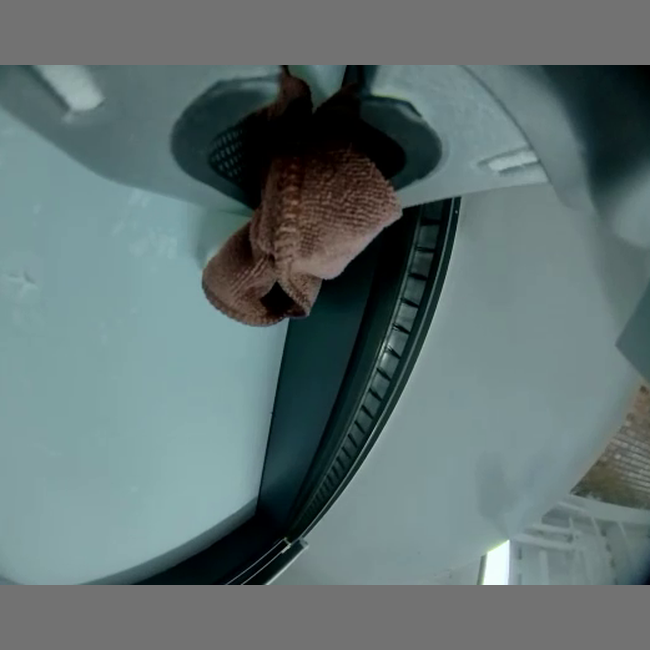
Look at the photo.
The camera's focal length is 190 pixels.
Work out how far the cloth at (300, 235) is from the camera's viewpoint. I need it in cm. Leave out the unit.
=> 5.9
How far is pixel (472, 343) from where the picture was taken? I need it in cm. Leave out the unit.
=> 15.4
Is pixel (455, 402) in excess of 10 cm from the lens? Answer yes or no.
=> yes
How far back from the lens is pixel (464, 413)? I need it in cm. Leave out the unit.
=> 16.1
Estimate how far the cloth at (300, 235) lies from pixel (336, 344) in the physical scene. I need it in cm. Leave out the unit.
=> 8.7
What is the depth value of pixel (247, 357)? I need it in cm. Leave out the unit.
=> 12.8
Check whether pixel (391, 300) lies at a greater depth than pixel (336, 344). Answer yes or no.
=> no
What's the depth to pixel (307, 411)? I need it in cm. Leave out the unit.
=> 15.4
